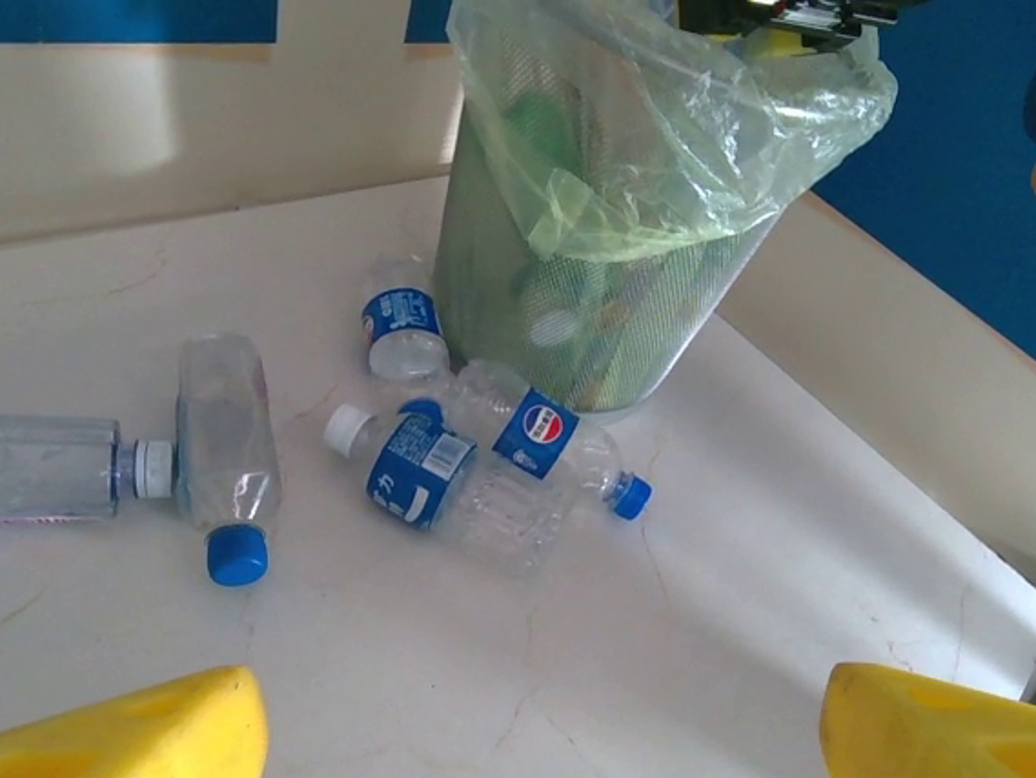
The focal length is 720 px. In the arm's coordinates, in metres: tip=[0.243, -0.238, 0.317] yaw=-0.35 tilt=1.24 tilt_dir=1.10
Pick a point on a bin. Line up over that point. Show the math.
Bin: at (585, 274)
Spot straight below the gripper: below the image
Gap right in the image ≈ 0.079 m
Gap up in the image ≈ 0.349 m
Image right, in the arm's axes = (cos(yaw), sin(yaw)) = (cos(-0.35), sin(-0.35)) = (0.939, -0.343)
Image up, in the arm's axes = (-sin(yaw), cos(yaw)) = (0.343, 0.939)
Move = gap right · image right + gap up · image up = 0.079 · (0.939, -0.343) + 0.349 · (0.343, 0.939) = (0.194, 0.301) m
Target = tip + move = (0.243, -0.238) + (0.194, 0.301) = (0.437, 0.063) m
Length of the move = √(0.194² + 0.301²) = 0.358 m
Lined up to begin with (within 0.02 m)? 0.358 ≥ 0.02, so no
